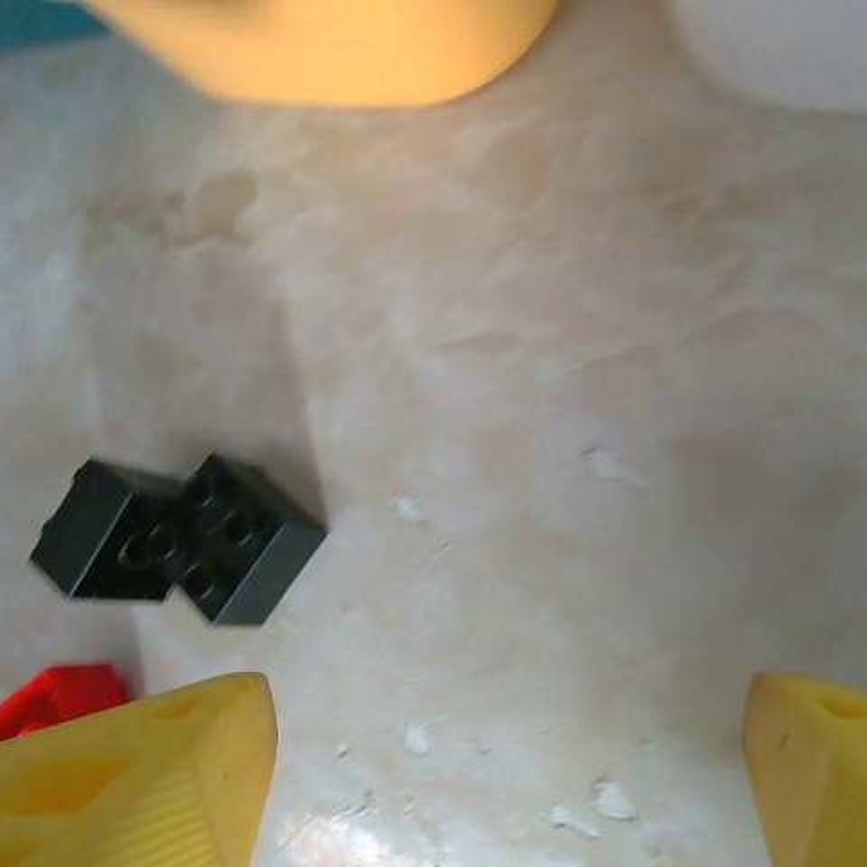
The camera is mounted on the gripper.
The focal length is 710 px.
the red lego near (37, 696) offset left or right (mm; use signs: + is right) ... -121
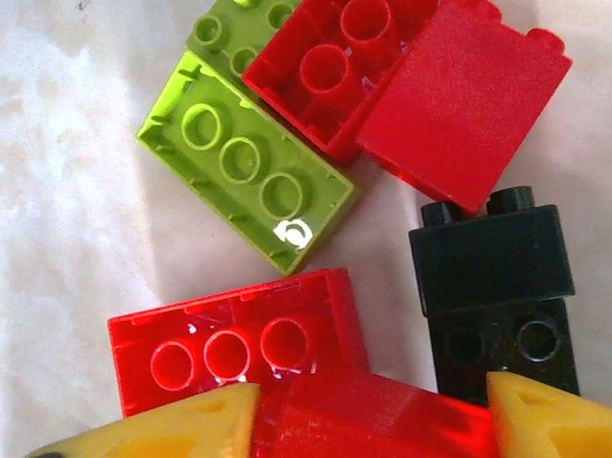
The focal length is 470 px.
the lime green brick near (247, 163) offset left or right (mm; count right as positive) ... -32
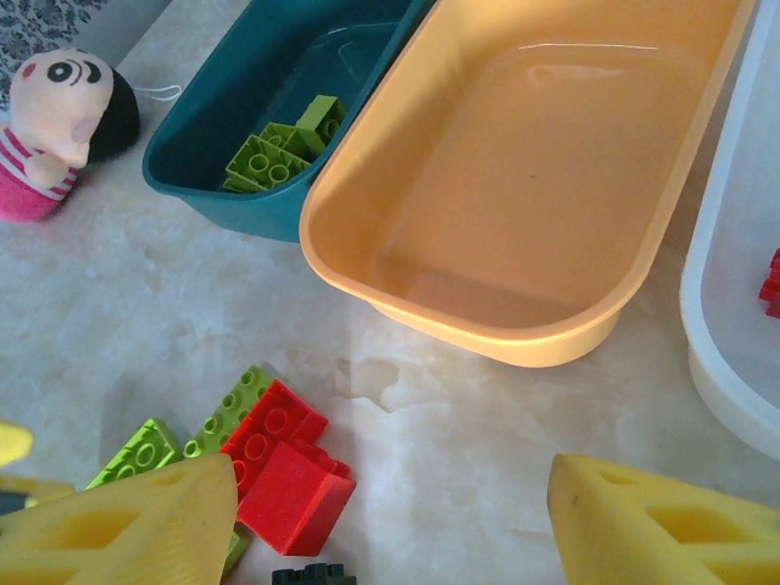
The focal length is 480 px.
the red brick near (770, 278) offset left or right (mm; count right as positive) ... +152
